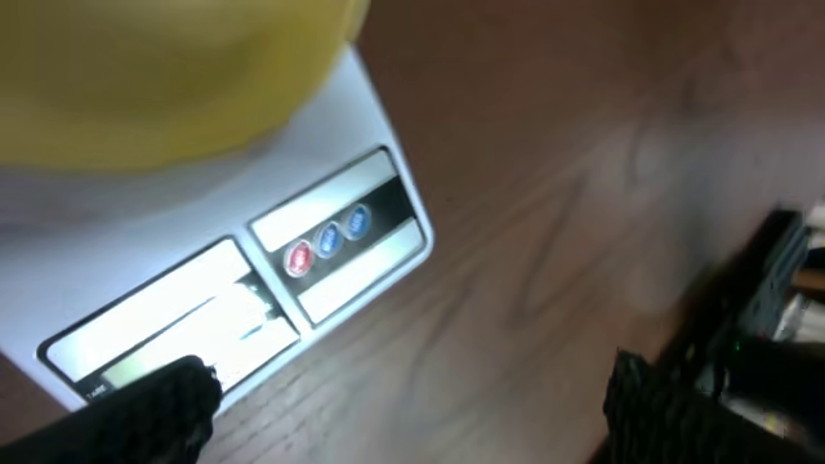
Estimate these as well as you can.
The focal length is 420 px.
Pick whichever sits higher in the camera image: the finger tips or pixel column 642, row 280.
Pixel column 642, row 280

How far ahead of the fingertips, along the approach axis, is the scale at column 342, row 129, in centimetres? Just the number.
10.2

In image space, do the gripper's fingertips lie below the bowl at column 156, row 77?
Yes

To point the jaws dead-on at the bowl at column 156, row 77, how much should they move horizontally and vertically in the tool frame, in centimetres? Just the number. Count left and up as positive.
[7.2, 6.0]

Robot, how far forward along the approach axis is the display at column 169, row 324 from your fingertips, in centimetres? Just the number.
4.8

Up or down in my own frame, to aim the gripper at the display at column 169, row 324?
down

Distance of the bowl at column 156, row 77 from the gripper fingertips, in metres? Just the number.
0.107

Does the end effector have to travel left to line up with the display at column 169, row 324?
Yes

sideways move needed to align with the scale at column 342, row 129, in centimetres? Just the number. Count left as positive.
2.9

